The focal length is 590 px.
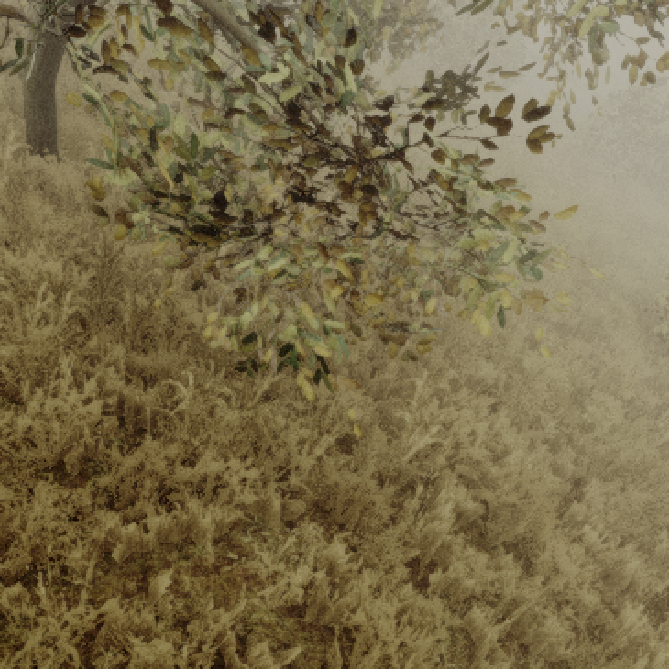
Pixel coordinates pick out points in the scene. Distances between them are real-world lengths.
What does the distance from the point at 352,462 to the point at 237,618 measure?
1338 mm

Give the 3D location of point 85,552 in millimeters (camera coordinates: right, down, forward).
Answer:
(-1241, 1093, 2764)

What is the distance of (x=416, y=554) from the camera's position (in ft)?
12.5

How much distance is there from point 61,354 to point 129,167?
1.28m

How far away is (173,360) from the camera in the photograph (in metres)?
4.00

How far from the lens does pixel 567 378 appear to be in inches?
242

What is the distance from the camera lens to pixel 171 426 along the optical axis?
395cm

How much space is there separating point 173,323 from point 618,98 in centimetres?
1755

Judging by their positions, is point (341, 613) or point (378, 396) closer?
point (341, 613)

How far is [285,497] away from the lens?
12.5ft

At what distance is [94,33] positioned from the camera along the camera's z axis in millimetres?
2911

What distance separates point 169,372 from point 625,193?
46.9ft

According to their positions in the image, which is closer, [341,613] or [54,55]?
[341,613]

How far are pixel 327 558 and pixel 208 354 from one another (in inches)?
77.1

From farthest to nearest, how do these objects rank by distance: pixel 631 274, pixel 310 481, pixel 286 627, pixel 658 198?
pixel 658 198 > pixel 631 274 > pixel 310 481 > pixel 286 627

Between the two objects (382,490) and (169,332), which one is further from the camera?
(169,332)

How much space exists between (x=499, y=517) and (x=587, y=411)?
92.1 inches

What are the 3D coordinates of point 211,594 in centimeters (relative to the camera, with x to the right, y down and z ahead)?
(-73, 155, 326)

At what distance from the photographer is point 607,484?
518 centimetres

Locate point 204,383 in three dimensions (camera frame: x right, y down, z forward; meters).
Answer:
(-0.83, 0.34, 3.71)

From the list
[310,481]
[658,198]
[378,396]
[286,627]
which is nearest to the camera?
[286,627]

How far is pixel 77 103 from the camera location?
3.02 m

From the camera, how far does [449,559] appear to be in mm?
3912
